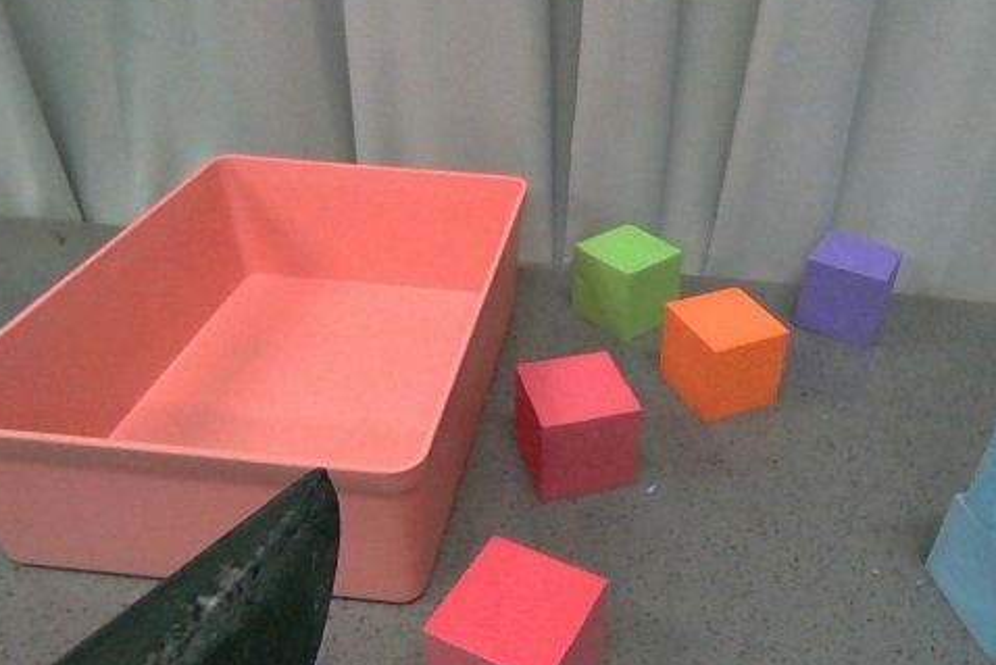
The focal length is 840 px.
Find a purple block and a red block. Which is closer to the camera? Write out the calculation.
Purple block: pixel (853, 269), depth ≈ 62.3 cm
Red block: pixel (513, 638), depth ≈ 34.0 cm
Compare the depths: 34.0 < 62.3
Closer: red block
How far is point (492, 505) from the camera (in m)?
0.48
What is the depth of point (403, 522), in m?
0.38
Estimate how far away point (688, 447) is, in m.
0.54
